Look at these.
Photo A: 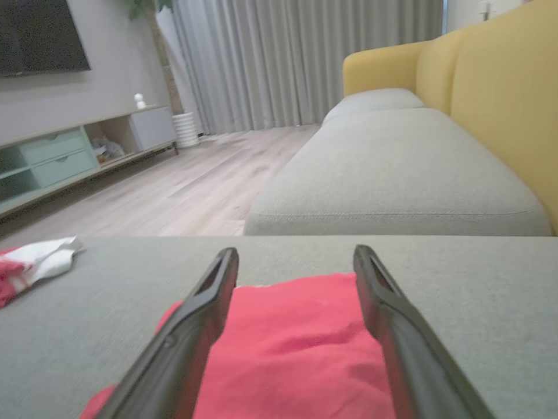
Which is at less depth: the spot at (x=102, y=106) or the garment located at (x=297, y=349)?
The garment located at (x=297, y=349)

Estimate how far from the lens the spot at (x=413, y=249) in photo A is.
1.0 feet

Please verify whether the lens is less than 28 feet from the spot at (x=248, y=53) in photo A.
Yes

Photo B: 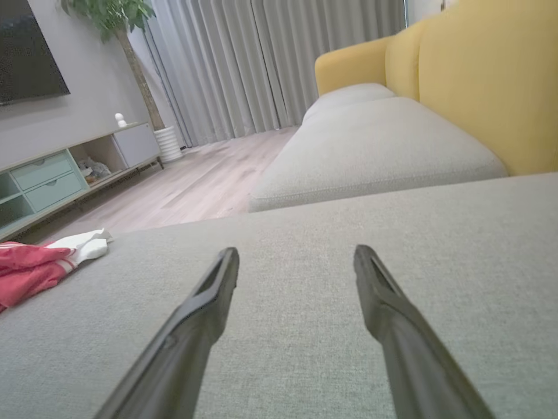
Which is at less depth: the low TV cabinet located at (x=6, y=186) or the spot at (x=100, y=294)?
The spot at (x=100, y=294)

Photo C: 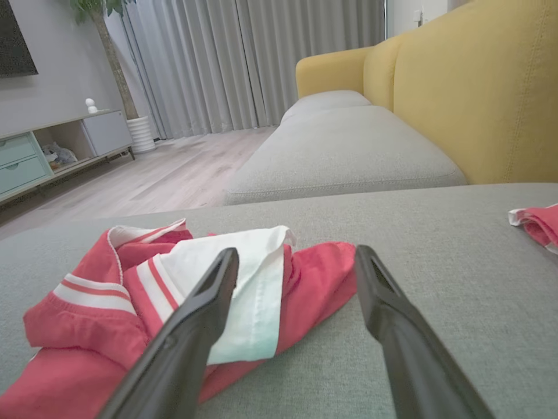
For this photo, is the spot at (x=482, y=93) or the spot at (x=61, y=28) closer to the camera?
The spot at (x=482, y=93)

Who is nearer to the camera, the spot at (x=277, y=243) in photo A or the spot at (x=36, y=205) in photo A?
The spot at (x=277, y=243) in photo A

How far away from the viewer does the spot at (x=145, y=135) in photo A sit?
8.7 feet

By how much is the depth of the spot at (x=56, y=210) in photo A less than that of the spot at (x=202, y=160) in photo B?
3.4 feet

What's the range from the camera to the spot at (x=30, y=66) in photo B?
7.3 feet

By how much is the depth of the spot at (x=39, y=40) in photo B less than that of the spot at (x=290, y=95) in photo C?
4.0 feet

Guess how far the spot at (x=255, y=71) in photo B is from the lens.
11.6 feet

